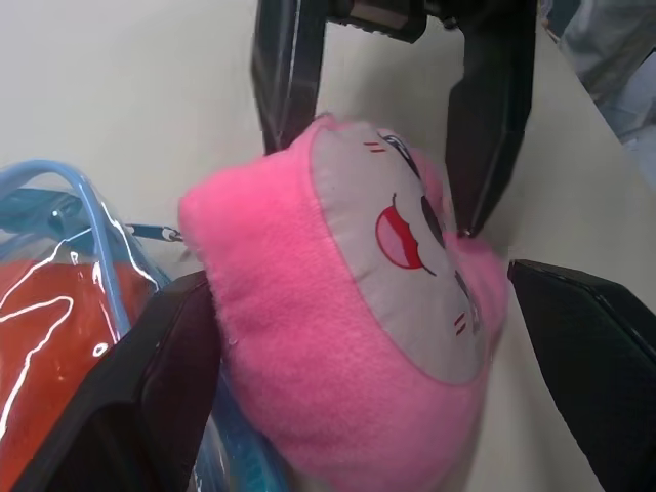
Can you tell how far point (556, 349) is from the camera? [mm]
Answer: 81 mm.
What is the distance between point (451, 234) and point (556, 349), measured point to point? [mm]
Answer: 59 mm.
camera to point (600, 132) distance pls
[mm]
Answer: 178 mm.
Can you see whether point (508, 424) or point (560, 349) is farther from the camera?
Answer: Point (508, 424).
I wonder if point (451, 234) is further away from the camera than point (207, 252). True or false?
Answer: True.
